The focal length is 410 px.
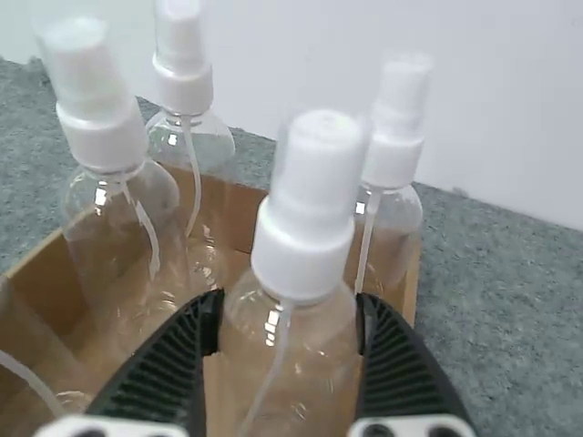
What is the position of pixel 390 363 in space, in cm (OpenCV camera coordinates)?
(2.1, 3.4, 9.6)

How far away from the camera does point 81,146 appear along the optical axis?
0.461 ft

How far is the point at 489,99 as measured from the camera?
1.138 feet

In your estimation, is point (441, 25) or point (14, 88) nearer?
point (441, 25)

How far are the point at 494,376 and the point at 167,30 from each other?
26.4 cm

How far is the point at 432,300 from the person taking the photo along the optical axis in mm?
298

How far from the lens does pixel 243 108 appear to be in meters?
0.436

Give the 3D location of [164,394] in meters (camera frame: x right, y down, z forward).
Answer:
(-0.028, 0.036, 0.086)

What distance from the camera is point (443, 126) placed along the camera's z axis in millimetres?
372

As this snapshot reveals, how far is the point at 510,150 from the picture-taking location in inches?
14.48

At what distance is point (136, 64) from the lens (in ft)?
1.430

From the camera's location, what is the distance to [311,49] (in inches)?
14.76

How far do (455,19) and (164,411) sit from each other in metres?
0.338

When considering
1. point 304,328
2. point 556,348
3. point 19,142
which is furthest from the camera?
point 19,142

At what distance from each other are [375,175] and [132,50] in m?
0.351

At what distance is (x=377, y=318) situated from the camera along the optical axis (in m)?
0.115

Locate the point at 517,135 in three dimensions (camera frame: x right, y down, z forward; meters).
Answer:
(0.188, -0.073, 0.356)

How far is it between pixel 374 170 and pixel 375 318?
0.293 feet

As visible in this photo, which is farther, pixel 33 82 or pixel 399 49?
pixel 33 82

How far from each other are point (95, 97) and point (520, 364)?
0.281m

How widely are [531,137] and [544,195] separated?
62mm

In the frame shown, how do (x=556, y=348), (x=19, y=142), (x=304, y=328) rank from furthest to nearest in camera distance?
(x=19, y=142) > (x=556, y=348) > (x=304, y=328)

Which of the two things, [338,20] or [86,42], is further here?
[338,20]
